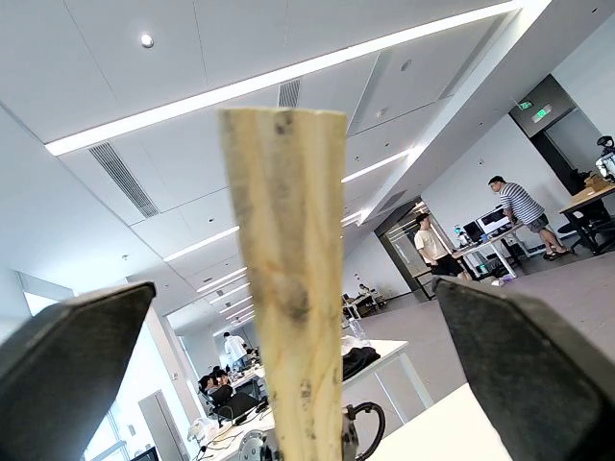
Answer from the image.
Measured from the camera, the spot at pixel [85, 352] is 65 mm away.
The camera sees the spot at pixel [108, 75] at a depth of 1581 mm.
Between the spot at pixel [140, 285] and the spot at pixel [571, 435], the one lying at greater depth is the spot at pixel [140, 285].
